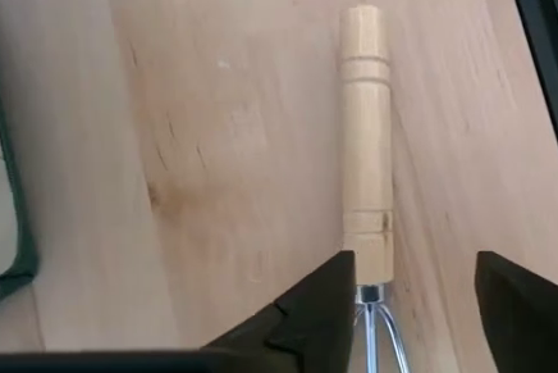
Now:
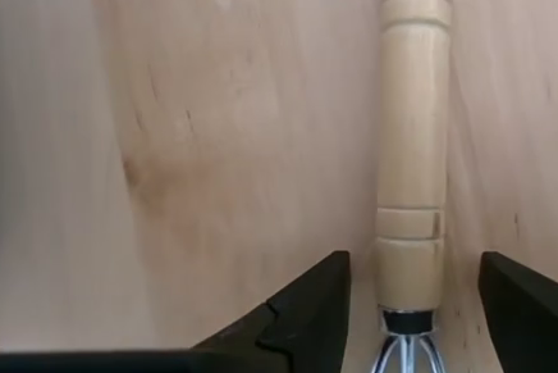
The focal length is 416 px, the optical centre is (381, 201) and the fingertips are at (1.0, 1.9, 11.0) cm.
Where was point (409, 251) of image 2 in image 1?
[368, 242]
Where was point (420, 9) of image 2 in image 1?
[367, 71]
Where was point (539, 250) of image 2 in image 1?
[466, 239]
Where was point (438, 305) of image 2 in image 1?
[390, 280]
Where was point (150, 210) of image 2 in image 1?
[170, 224]
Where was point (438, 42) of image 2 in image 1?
[381, 94]
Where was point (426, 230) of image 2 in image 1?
[379, 226]
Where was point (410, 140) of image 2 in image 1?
[364, 164]
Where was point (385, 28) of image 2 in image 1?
[344, 84]
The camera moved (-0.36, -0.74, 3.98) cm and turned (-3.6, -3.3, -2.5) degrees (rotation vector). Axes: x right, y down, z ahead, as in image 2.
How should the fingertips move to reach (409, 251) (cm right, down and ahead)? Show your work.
In image 1: (368, 242)
Lens distortion: small
Without the rotation = (368, 242) rotated by (3.6, 3.3, 2.5) degrees = (391, 216)
Parallax in y = 216 - 251 = -35 px
Pixels from centre = 216 - 201 = 15 px
Depth = (focal length * move down - pixels from centre * move ahead) / parallax = (416 * (-0.74) - 15 * 3.98) / (-35) = (-307.84 - 59.7) / (-35) = -367.54 / (-35) = 10.5 cm
Right of the camera = (x - centre x) * depth / focal length = (409 - 381) * 10.5 / 416 = 0.7 cm
Down from the camera = (y - centre y) * depth / focal length = (251 - 201) * 10.5 / 416 = 1.3 cm
From the fingertips = (right, down, depth) - fingertips = (0.7, 1.3, 10.5) - (1.0, 1.9, 11.0) = (-0.3, -0.6, -0.5) cm
Between the fingers? yes
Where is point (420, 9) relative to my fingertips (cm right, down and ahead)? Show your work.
In image 1: (367, 71)
Lens distortion: small
Without the rotation = (367, 71) rotated by (3.6, 3.3, 2.5) degrees = (397, 42)
Parallax in y = 42 - 9 = 33 px
Pixels from centre = 42 - 201 = -159 px
Depth = (focal length * move down - pixels from centre * move ahead) / parallax = (416 * (-0.74) - (-159) * 3.98) / 33 = (-307.84 - (-632.82)) / 33 = 324.98 / 33 = 9.8 cm
Right of the camera = (x - centre x) * depth / focal length = (420 - 381) * 9.8 / 416 = 0.9 cm
Down from the camera = (y - centre y) * depth / focal length = (9 - 201) * 9.8 / 416 = -4.5 cm
From the fingertips = (right, down, depth) - fingertips = (0.9, -4.5, 9.8) - (1.0, 1.9, 11.0) = (-0.1, -6.4, -1.2) cm
Between the fingers? no
